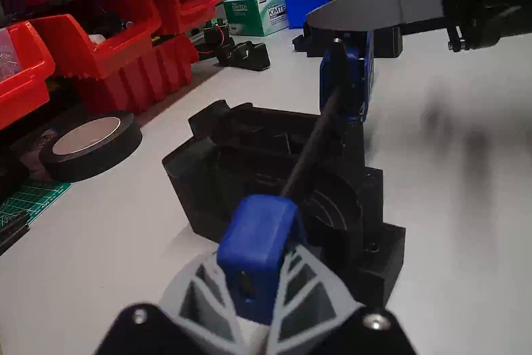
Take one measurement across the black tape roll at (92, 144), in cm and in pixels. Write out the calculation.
Real span ≈ 10.2 cm
Edges: (48, 172), (136, 123)
Span in the image = √((136 − 48)² + (172 − 123)²) = 101 px
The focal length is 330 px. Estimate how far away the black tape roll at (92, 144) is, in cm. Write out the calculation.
Depth = focal length × real span ÷ span in the image = 330 × 10.2 ÷ 101 = 33.3 cm
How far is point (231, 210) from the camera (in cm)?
18.9
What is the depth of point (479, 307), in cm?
13.6
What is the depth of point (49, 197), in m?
0.300
